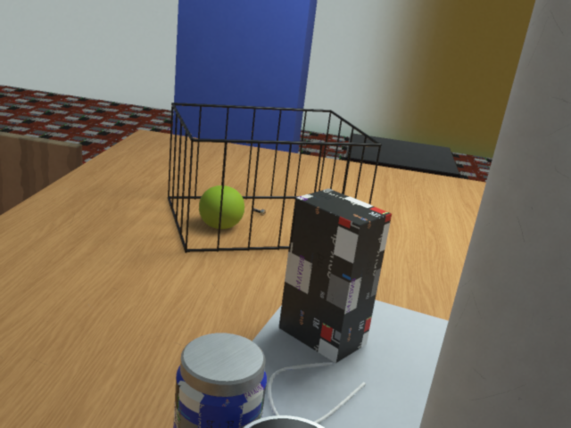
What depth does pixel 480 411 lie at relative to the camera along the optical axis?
23.8 centimetres

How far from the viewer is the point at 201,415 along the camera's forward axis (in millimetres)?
465

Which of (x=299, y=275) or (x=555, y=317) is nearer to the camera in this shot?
(x=555, y=317)

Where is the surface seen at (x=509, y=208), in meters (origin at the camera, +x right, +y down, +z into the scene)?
(0.083, -0.002, 0.225)

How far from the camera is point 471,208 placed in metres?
1.259

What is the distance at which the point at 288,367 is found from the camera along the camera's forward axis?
682 millimetres

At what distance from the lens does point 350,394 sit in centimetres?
65.0

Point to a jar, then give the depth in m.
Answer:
(219,382), 0.455 m

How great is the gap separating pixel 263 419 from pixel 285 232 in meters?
0.580

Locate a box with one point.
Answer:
[333,272]

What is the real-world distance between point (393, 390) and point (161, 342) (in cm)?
27.0

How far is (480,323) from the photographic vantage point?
23.8 cm

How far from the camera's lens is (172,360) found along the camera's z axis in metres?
0.677

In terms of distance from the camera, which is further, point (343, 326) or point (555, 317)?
point (343, 326)

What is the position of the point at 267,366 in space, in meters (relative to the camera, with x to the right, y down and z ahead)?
(-0.021, 0.173, 0.685)

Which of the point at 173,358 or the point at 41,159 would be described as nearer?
the point at 173,358

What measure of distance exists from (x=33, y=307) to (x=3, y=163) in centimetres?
220.3

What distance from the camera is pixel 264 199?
3.844 ft

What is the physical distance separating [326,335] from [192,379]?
271mm
